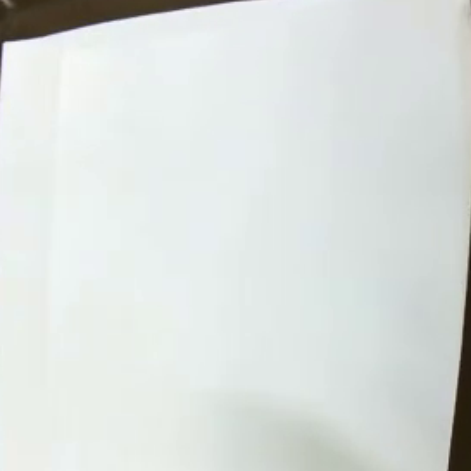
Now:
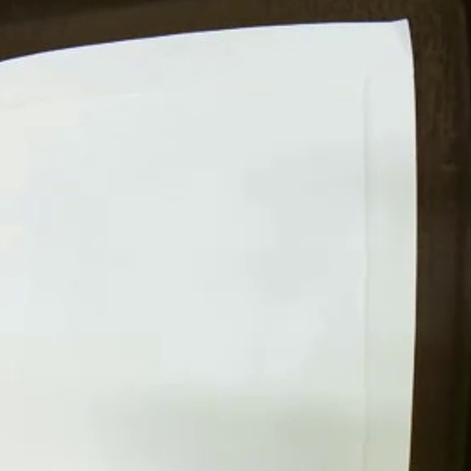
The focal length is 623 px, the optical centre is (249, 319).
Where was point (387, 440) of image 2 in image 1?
[426, 452]
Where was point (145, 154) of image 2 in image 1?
[191, 129]
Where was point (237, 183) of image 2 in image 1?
[282, 163]
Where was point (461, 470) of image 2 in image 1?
out of view
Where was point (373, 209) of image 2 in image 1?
[426, 196]
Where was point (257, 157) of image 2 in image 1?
[304, 135]
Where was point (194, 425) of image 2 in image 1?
[227, 415]
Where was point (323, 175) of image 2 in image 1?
[373, 156]
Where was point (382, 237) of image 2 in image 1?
[434, 227]
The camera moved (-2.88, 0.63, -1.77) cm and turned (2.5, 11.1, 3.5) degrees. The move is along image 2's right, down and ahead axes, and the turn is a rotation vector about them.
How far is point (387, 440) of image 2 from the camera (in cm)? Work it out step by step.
In image 1: (426, 452)
Lens distortion: too large to triangulate
Depth by eye ≈ 22.8 cm
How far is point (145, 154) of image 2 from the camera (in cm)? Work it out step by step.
In image 1: (191, 129)
Lens distortion: too large to triangulate
Depth by eye ≈ 24.0 cm
